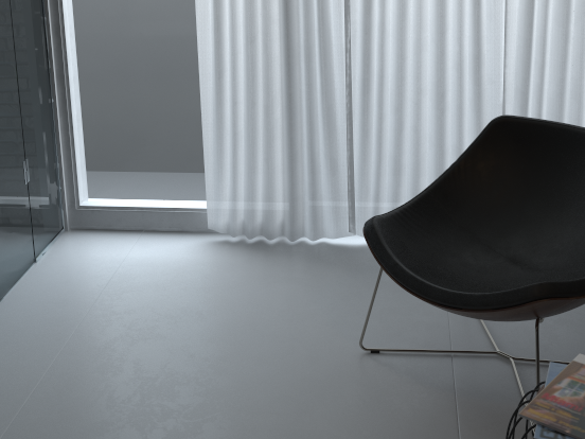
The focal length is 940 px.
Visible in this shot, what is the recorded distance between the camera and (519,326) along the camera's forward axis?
10.9ft

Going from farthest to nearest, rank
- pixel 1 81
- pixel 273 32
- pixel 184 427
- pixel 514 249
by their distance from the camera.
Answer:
pixel 273 32 → pixel 1 81 → pixel 514 249 → pixel 184 427

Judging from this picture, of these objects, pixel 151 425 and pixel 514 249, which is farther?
pixel 514 249

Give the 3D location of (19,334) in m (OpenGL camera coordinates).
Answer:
(-0.95, -0.40, -3.34)

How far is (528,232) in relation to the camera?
314 cm

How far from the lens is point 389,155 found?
387 centimetres

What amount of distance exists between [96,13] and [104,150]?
61cm

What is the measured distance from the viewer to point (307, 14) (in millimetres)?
3643

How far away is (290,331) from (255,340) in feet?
0.44

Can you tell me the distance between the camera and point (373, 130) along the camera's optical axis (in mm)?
3830

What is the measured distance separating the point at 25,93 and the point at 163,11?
0.66 m

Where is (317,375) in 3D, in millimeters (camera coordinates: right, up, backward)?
(76, -482, -3057)

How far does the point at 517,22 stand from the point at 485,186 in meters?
0.77

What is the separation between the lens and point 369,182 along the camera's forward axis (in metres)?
3.90

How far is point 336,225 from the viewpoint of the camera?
397 cm

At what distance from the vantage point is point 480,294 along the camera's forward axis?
2.66 meters

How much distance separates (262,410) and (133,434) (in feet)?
1.25

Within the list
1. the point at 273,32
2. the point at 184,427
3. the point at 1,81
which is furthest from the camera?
the point at 273,32

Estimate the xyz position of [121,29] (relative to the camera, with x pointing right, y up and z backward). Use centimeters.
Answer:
(-73, 80, -389)

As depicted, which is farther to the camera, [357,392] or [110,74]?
[110,74]

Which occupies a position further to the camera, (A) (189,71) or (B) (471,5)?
(A) (189,71)

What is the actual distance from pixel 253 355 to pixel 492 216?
3.01ft

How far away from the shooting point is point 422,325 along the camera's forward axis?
3.34 metres
